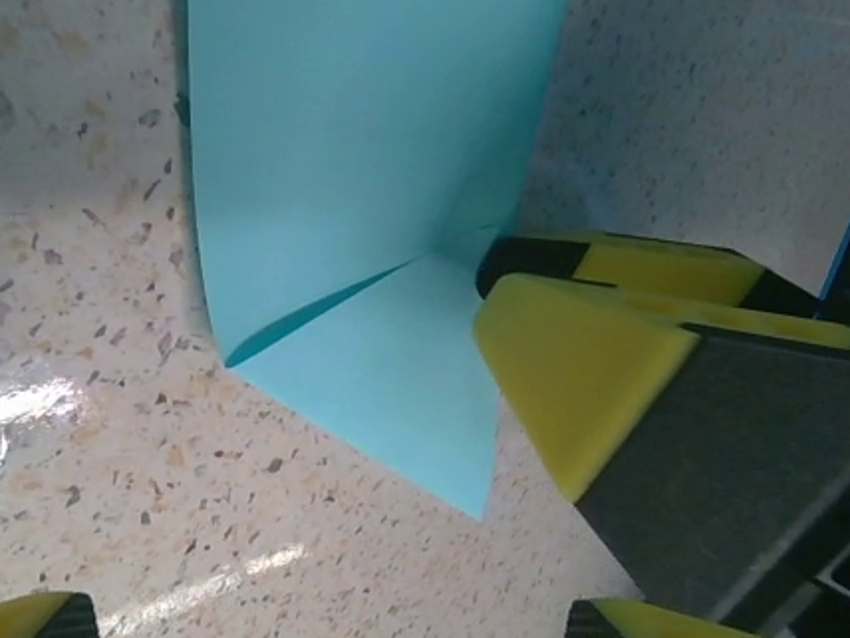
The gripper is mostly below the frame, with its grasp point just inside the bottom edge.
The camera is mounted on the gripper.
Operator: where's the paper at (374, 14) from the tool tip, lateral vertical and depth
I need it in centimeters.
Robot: 0.7 cm to the right, 6.4 cm up and 7.3 cm forward
